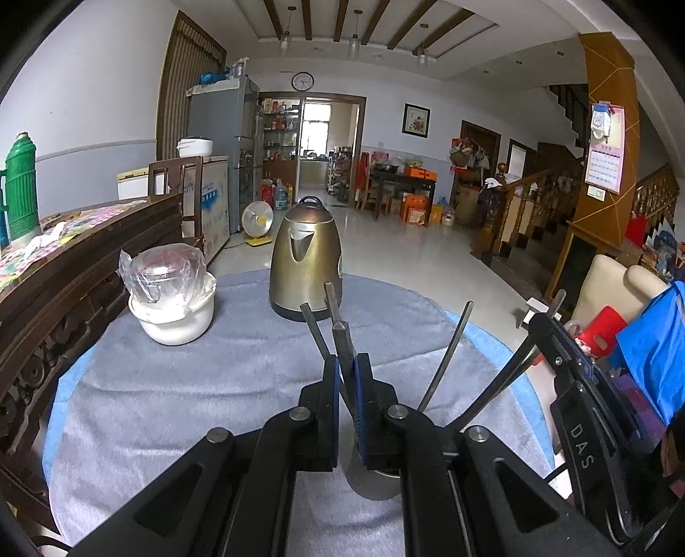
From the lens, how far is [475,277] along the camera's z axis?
7.650 ft

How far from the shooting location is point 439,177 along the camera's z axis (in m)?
4.152

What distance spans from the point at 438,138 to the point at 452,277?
3.089m

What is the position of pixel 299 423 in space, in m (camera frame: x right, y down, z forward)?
(-0.013, 0.040, 0.073)

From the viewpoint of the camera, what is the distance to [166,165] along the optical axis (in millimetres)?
1125

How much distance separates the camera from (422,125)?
3692 mm

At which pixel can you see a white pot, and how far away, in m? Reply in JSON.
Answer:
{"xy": [173, 315], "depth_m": 0.346}

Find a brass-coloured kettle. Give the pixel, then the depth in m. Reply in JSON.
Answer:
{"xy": [306, 261], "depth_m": 0.459}

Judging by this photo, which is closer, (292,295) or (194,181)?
(292,295)

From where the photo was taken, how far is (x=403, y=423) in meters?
0.072

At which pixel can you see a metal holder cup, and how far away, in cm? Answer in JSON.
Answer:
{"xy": [376, 484], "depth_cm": 20.2}

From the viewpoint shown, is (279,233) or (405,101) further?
(405,101)

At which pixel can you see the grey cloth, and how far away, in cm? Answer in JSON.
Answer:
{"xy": [192, 385], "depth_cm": 33.5}

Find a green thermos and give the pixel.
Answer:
(21, 184)

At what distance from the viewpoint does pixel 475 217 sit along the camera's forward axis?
392.1 cm

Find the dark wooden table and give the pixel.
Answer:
(98, 240)

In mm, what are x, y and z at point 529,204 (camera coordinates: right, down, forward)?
(2221, -1060, 2403)

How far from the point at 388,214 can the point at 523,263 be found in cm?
239.7

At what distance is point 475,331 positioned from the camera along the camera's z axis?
520mm

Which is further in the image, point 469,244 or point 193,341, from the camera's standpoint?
point 469,244

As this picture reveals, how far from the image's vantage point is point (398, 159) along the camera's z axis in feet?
13.041

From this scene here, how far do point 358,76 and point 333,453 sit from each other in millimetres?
4772

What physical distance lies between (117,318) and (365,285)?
0.623 m
